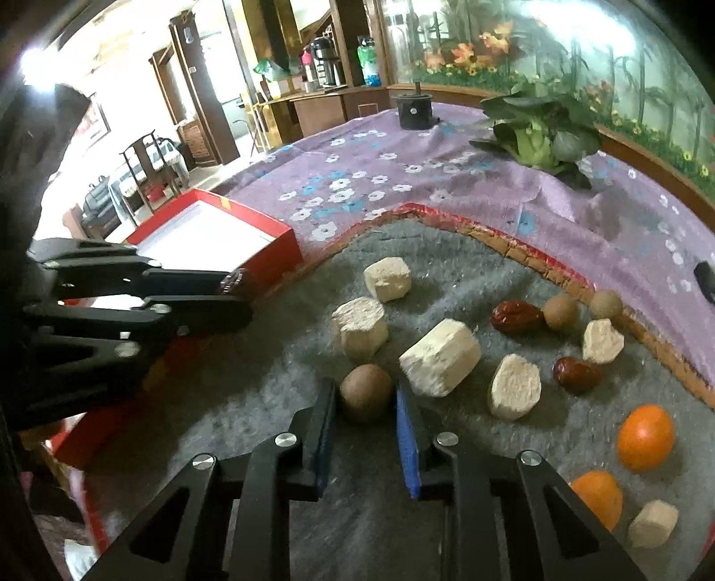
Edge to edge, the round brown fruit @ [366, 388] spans 2.5 cm.
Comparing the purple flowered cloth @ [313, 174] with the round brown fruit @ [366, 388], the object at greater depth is the purple flowered cloth.
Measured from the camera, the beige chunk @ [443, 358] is 10.9 cm away.
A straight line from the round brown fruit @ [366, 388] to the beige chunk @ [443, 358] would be 3.4 cm long.
